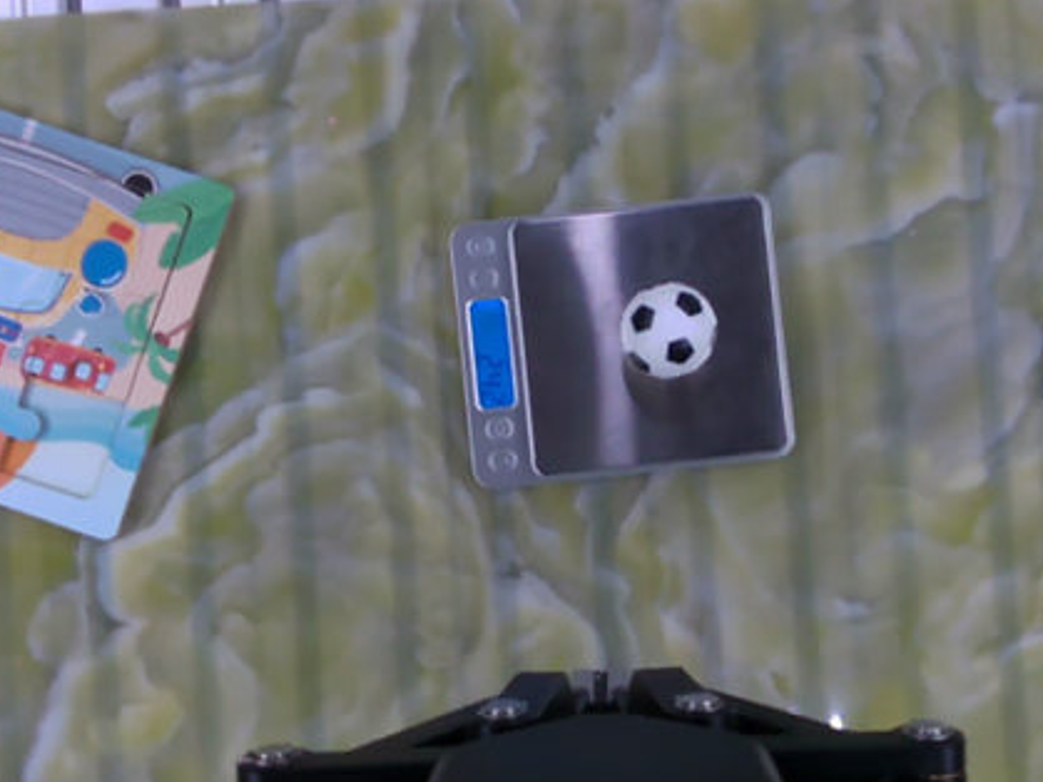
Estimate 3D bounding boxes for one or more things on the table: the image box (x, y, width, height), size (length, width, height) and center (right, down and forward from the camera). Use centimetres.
1. digital kitchen scale: [451, 194, 343, 294]; [12.9, 10.6, 5.1]; [3.9, -2.1, 43.7] cm

